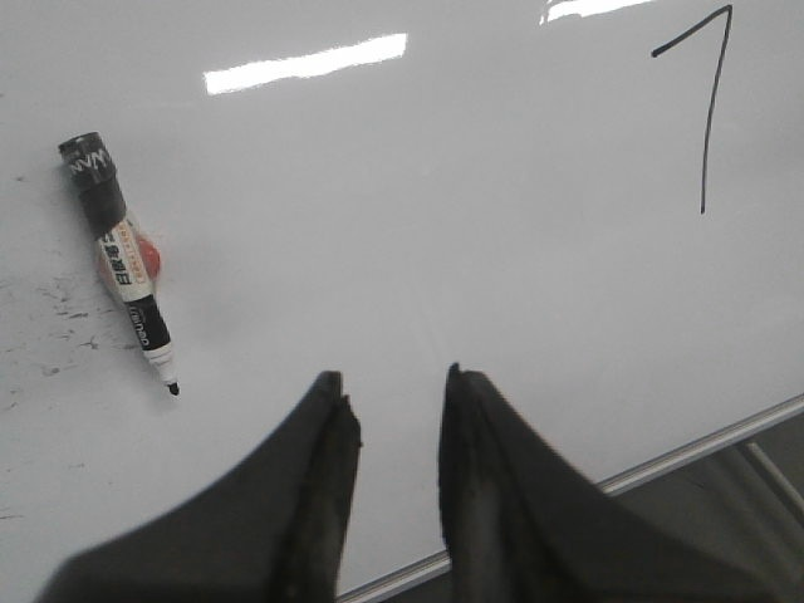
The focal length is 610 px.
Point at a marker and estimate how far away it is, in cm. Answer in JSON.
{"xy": [93, 172], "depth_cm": 28.6}
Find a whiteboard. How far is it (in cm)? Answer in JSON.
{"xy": [472, 195], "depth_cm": 38.4}
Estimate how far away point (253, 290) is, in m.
0.35
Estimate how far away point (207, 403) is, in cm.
35.9
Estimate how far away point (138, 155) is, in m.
0.32
